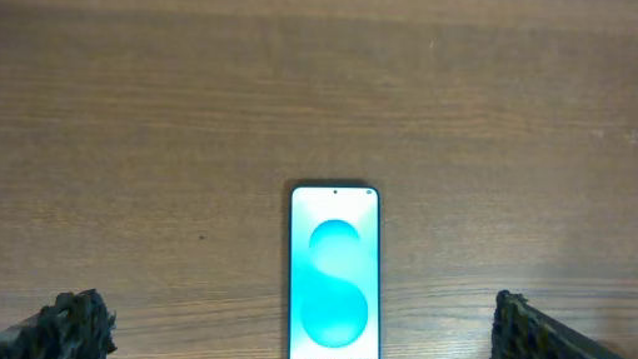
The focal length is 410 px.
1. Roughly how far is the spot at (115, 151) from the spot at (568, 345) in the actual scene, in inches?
13.0 in
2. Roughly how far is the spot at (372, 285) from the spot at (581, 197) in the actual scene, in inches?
8.6 in
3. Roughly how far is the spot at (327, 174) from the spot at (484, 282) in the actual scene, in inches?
6.7 in
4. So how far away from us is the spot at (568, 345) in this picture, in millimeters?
73 mm
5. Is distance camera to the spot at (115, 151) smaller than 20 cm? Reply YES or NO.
NO
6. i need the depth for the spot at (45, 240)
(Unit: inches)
12.2 in
